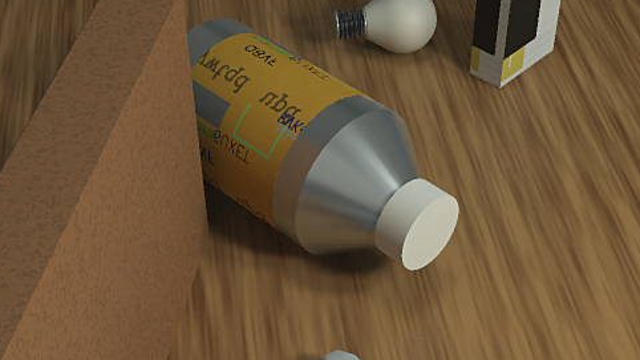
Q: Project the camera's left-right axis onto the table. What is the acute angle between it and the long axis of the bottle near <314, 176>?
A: 46°.
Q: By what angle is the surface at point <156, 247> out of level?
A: 90°.
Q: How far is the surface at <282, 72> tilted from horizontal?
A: 3°.
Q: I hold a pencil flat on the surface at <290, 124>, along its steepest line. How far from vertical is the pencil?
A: 61°.
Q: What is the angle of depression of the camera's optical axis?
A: 40°.
